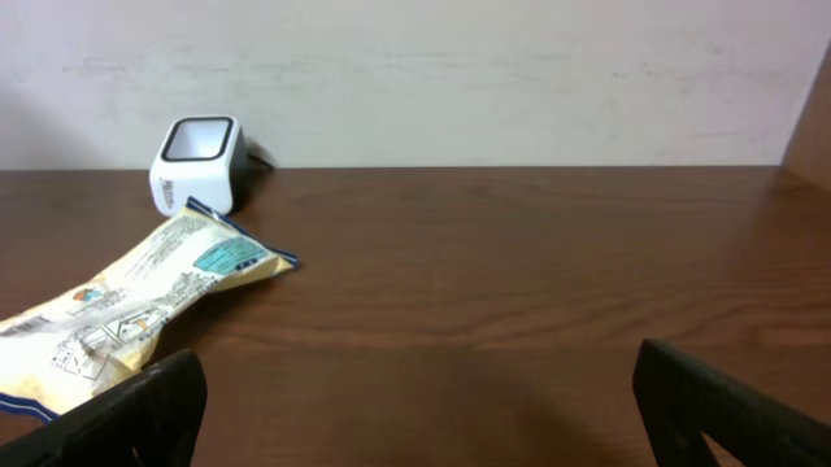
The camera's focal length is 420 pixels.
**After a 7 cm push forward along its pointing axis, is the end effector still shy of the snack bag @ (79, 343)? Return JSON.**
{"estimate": true}

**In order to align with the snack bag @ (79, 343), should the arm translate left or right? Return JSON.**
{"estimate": "left"}

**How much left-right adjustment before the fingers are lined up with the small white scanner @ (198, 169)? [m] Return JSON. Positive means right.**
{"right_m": -0.237}

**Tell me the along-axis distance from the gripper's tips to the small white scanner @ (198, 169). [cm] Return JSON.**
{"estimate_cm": 37.4}

